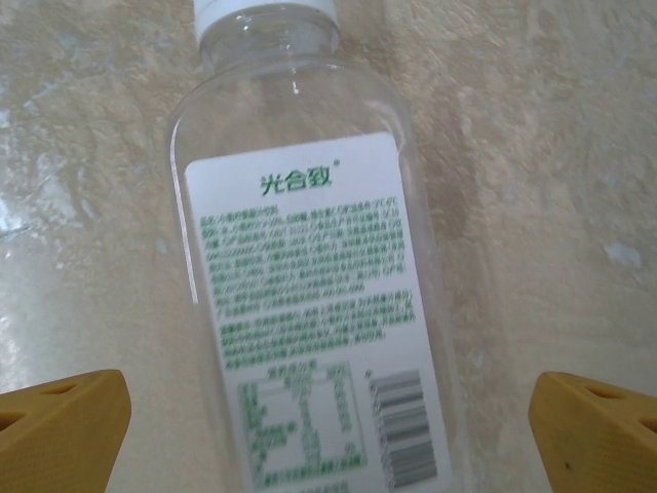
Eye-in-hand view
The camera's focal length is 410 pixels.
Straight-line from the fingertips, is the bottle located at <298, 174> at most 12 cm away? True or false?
true

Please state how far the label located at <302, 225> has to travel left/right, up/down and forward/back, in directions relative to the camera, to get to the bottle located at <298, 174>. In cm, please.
0.1 left, then 1.2 up, then 0.1 back

